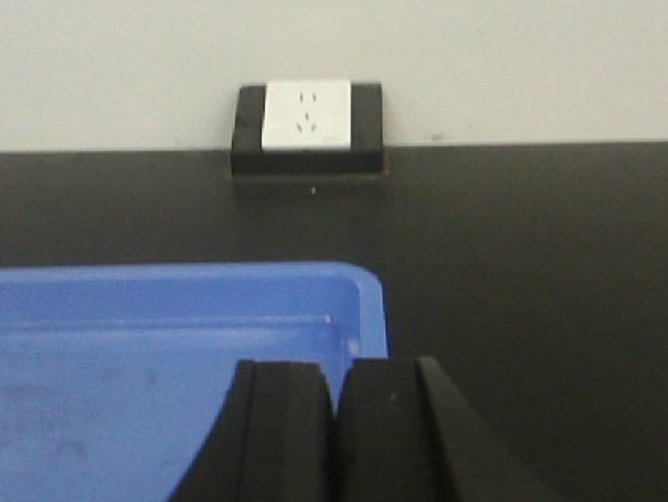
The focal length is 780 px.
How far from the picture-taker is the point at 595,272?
0.561m

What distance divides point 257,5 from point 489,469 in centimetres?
74.6

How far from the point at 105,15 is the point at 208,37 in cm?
10.5

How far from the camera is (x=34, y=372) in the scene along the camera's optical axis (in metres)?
0.465

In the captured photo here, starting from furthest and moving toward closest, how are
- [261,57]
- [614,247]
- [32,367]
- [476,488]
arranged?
[261,57] → [614,247] → [32,367] → [476,488]

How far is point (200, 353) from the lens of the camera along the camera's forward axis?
0.478 m

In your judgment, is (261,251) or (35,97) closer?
(261,251)

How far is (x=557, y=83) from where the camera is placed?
801mm

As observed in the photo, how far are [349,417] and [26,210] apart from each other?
26.04 inches

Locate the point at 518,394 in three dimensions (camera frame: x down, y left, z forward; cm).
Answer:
(7.8, -10.0, 43.7)

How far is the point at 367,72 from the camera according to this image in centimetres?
80.3

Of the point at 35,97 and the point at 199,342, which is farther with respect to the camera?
the point at 35,97

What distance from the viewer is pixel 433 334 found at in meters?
0.494

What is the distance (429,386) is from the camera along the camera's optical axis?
107 millimetres

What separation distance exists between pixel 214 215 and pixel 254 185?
0.071 m

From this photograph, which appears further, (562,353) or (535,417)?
(562,353)

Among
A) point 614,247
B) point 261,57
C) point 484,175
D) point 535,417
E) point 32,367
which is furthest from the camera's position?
point 261,57

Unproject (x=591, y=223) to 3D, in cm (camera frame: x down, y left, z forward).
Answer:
(-2.2, -20.6, 63.5)

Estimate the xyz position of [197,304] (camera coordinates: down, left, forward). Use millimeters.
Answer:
(34, 87, 505)

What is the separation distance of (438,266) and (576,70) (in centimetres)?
33.6

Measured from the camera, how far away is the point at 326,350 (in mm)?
483

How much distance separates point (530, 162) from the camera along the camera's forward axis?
76.7cm
